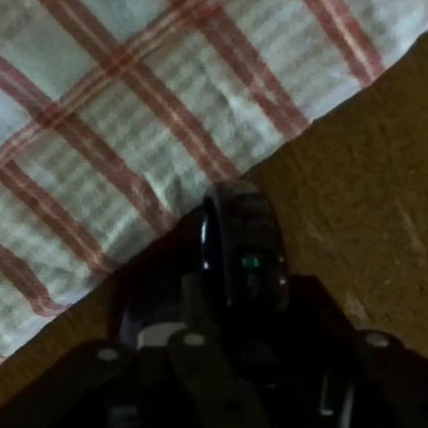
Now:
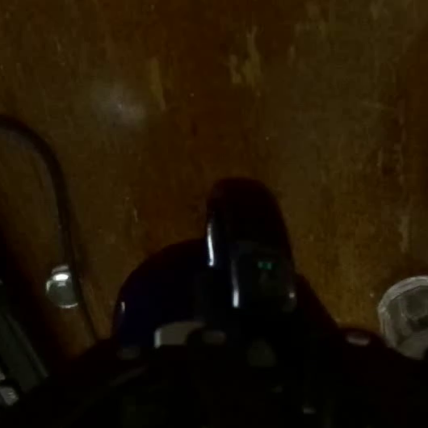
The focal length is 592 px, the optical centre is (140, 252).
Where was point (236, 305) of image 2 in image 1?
on the gripper
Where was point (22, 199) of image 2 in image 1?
out of view
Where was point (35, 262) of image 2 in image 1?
out of view
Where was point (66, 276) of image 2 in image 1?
out of view
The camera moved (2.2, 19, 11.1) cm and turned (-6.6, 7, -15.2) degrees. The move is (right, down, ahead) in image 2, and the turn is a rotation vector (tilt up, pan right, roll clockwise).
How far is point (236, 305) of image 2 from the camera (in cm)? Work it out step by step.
In image 1: it moves with the camera, so can't triangulate
Depth ≈ 14.5 cm
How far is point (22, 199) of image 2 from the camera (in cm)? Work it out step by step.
In image 1: out of view, so can't triangulate
Depth ≈ 25.6 cm
